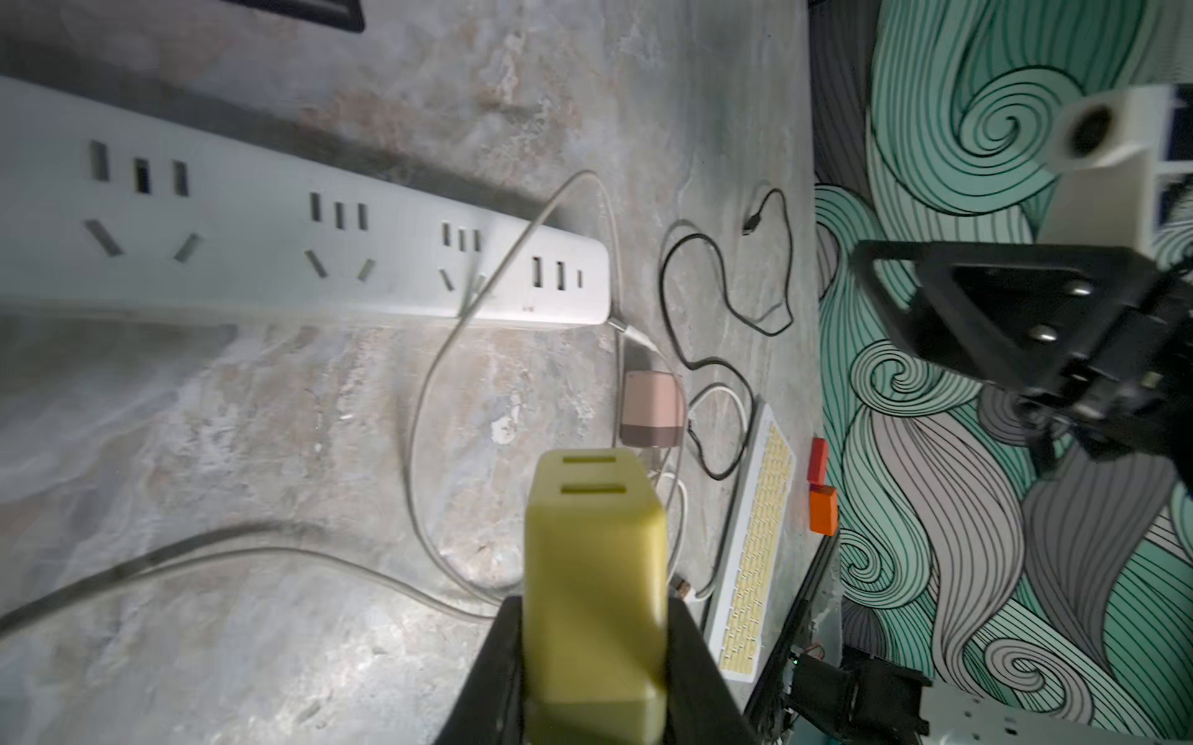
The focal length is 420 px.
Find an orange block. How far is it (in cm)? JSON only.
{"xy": [822, 495], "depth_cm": 58.3}
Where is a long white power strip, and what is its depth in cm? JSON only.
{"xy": [159, 221], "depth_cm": 10.1}
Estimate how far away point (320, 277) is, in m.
0.126
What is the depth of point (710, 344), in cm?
36.0
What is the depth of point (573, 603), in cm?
7.7
